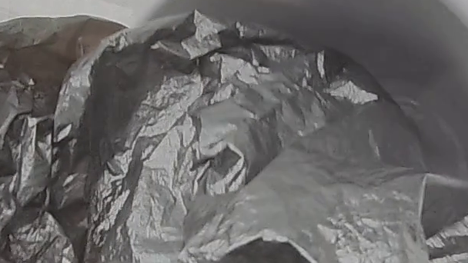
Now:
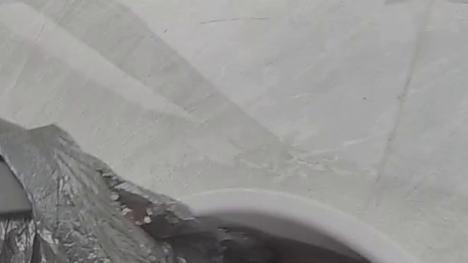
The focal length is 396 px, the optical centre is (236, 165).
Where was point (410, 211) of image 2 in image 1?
hidden
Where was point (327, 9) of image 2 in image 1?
out of view
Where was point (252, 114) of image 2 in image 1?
out of view
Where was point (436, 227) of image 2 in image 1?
hidden
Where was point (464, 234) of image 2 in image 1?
hidden
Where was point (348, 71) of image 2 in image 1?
out of view
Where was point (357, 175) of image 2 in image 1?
out of view
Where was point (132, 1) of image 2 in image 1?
out of view
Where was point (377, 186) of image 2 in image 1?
out of view
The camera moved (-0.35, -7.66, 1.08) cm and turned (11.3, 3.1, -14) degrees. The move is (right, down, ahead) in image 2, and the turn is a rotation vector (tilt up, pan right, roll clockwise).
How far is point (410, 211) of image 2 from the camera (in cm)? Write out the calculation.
Match in image 1: hidden, so can't triangulate
Depth by eye ≈ 36.1 cm
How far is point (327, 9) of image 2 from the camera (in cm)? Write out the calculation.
Match in image 1: out of view, so can't triangulate
Depth by eye ≈ 47.2 cm
